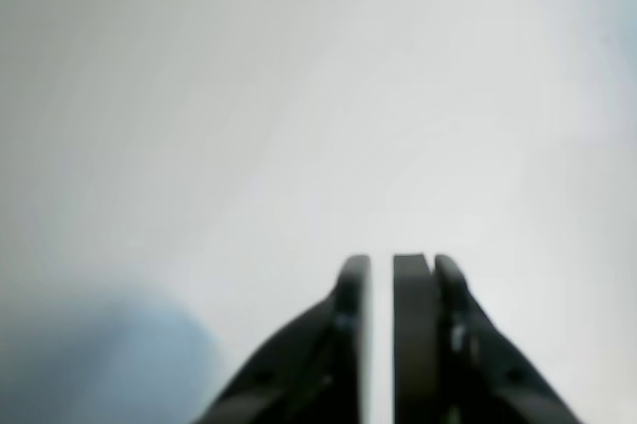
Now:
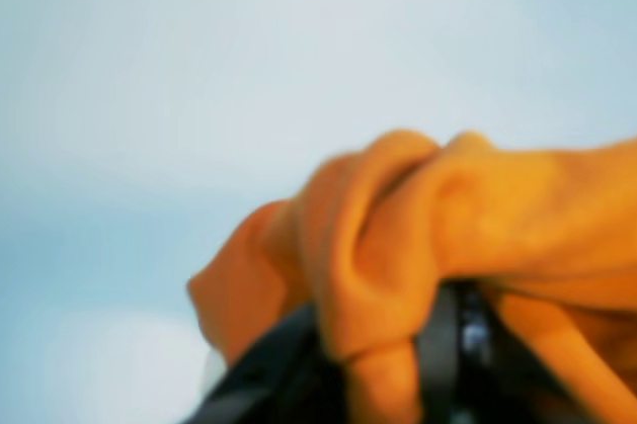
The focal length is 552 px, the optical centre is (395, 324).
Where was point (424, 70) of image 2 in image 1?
out of view
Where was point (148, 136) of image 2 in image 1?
out of view
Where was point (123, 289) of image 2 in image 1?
out of view
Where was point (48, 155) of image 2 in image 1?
out of view
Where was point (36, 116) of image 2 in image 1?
out of view
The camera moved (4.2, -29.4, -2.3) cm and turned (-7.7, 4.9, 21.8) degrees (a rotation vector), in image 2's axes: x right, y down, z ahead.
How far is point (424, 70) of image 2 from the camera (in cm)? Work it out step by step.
Match in image 1: out of view, so can't triangulate
Depth by eye ≈ 28.0 cm
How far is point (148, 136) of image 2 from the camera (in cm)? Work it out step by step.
Match in image 1: out of view, so can't triangulate
Depth by eye ≈ 26.9 cm
